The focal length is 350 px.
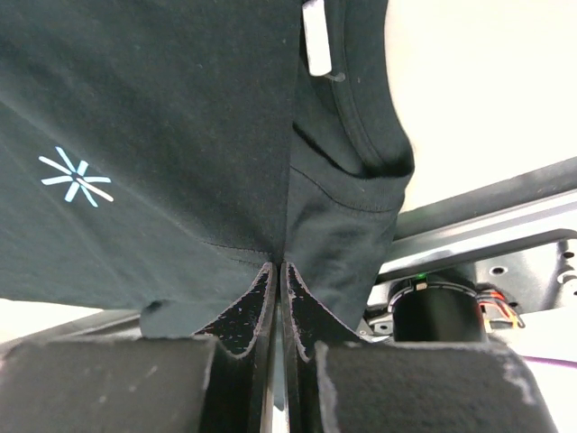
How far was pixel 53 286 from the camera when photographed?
1.269 feet

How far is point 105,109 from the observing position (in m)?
0.20

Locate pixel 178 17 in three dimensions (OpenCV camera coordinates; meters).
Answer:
(-0.052, -0.096, 0.166)

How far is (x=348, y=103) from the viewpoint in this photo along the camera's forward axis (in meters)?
0.18

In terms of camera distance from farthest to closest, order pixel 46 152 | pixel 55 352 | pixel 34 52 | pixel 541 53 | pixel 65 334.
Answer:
pixel 65 334 → pixel 46 152 → pixel 34 52 → pixel 541 53 → pixel 55 352

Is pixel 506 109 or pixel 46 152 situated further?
pixel 46 152

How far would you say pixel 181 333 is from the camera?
0.40 metres

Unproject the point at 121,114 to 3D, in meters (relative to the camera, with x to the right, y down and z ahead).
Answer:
(-0.093, -0.059, 0.195)

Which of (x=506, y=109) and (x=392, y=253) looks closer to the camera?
(x=506, y=109)

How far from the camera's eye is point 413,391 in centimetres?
3.1

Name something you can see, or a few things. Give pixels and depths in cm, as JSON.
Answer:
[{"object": "shirt", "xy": [180, 108], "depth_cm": 19.1}]

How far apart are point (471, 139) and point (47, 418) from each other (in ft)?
0.68

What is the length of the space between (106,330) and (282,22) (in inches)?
17.27

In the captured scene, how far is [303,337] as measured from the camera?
73 mm

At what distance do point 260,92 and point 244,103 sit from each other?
1.0 cm

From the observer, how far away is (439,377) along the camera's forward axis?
1.24 inches

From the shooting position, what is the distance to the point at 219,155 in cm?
19.6

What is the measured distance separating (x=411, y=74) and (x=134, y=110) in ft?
0.48
